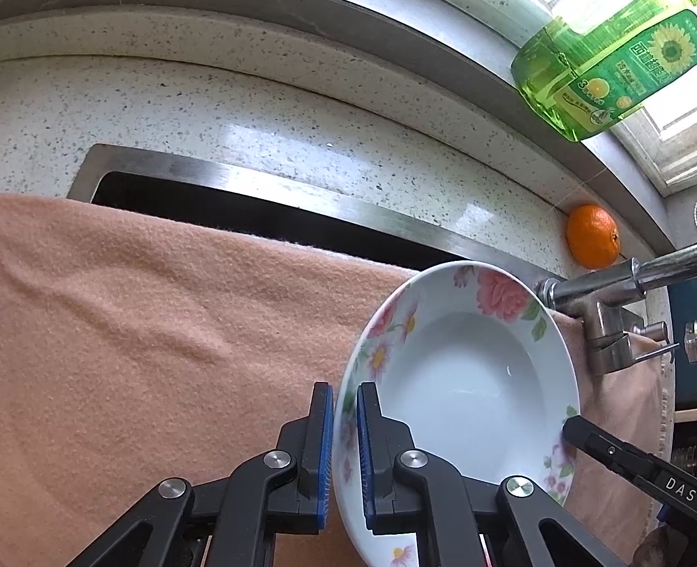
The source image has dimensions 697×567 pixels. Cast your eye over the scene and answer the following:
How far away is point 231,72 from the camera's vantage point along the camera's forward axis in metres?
0.228

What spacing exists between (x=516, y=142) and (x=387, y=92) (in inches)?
5.11

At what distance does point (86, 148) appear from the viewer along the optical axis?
16.8 centimetres

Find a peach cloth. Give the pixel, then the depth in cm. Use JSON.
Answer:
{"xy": [102, 335], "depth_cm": 12.1}

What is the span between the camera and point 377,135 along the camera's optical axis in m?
0.264

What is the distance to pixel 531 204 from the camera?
329 millimetres

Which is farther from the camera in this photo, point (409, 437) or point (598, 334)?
point (598, 334)

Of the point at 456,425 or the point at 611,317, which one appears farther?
the point at 611,317

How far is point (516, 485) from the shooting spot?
0.062 metres

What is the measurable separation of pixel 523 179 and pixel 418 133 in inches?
5.00

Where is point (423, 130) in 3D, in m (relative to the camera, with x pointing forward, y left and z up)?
(0.281, -0.067, 0.138)

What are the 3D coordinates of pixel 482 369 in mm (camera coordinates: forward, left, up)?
(181, -77, -49)

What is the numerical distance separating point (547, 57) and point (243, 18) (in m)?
0.235

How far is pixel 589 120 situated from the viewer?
21.1cm

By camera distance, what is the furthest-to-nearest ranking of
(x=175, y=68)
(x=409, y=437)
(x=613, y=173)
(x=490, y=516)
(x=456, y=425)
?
1. (x=613, y=173)
2. (x=175, y=68)
3. (x=456, y=425)
4. (x=409, y=437)
5. (x=490, y=516)

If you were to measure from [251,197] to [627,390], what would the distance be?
0.404 metres

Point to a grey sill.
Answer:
(330, 6)

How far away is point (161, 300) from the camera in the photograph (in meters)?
0.137

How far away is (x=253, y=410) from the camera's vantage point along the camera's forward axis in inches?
5.44
